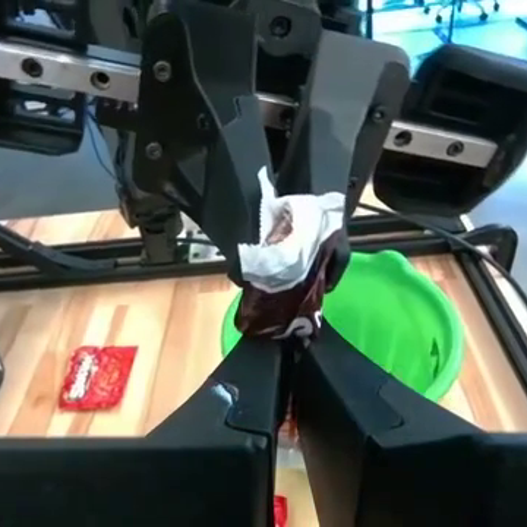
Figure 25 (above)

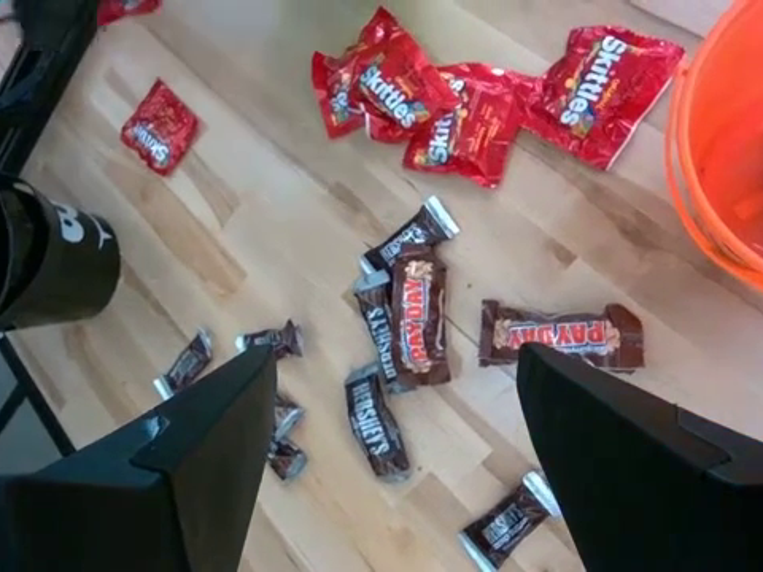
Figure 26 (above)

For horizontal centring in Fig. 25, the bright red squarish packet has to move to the right.
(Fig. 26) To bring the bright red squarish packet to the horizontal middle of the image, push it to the left.
